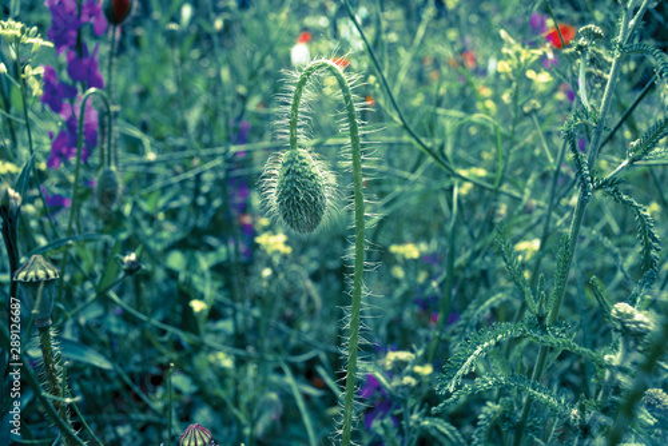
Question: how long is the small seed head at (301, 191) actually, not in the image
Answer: 2.0 cm

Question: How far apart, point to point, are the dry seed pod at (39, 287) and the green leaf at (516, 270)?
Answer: 10.7 cm

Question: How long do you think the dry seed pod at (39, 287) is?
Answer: 1.6 cm

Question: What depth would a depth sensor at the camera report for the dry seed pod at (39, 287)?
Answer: 16.4 cm

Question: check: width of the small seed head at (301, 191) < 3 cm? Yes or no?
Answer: yes

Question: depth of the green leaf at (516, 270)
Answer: 17.7 cm

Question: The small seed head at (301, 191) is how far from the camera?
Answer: 17.7 cm

